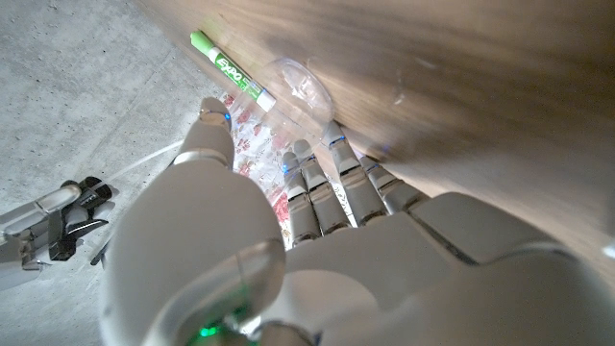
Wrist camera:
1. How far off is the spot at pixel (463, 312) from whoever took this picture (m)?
0.048 metres.
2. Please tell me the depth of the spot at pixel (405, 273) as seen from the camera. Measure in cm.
Its depth is about 5.5 centimetres.
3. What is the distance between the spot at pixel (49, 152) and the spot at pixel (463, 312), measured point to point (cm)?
Around 101.3 centimetres.
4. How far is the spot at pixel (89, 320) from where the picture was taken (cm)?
Around 103.9 centimetres.
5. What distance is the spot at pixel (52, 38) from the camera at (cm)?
The camera is 52.9 centimetres from the spot at pixel (52, 38).
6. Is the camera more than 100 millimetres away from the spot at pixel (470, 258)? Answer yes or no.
no
